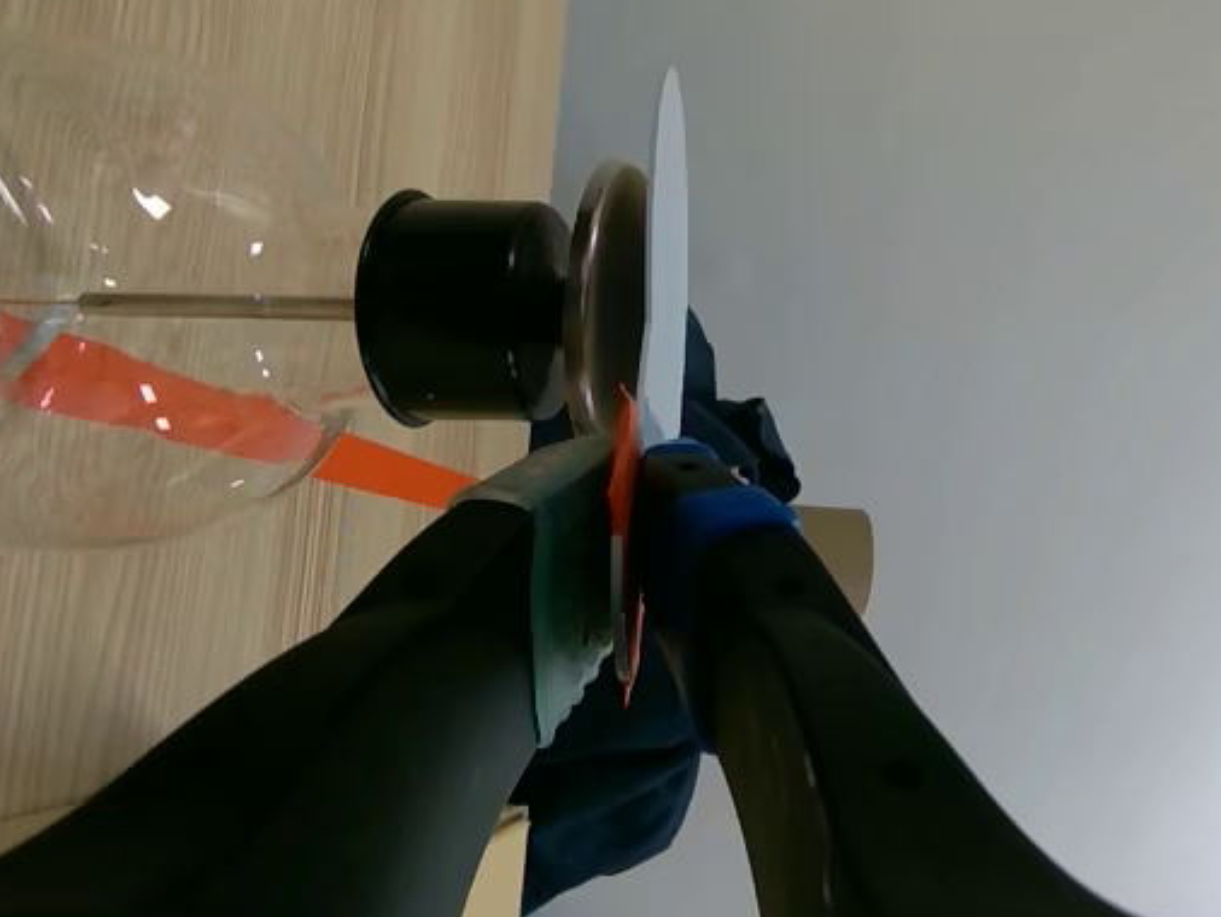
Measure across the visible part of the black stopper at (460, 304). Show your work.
Real size ≈ 3.4 cm
Opposite edges: (457, 417), (464, 200)
Apparent size = √((464 − 457)² + (417 − 200)²) = 217 px
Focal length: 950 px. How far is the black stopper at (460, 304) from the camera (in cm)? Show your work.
Depth = focal length × real size / apparent size = 950 × 3.4 / 217 = 14.9 cm
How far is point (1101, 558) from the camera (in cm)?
117.2
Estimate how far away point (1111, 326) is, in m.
1.015
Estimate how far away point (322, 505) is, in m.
0.341
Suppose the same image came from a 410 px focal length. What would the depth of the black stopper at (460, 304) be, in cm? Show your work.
Depth = focal length × real size / apparent size = 410 × 3.4 / 217 = 6.4 cm
